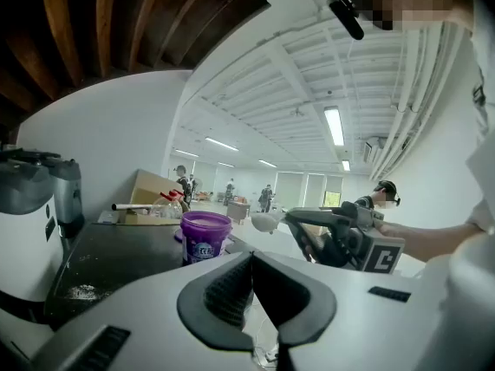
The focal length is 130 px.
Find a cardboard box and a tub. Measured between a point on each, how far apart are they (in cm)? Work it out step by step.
Cardboard box: pixel (151, 196), depth ≈ 115.0 cm
Tub: pixel (205, 237), depth ≈ 34.2 cm
Offset in the image plane ≈ 88.8 cm
Depth offset = 115.0 - 34.2 = 80.8 cm
Straight-line distance = √(offset in the image plane² + depth offset²) = √(88.8² + 80.8²) = 120.1 cm
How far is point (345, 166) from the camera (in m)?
3.589
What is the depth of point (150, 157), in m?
1.244
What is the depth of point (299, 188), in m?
4.829
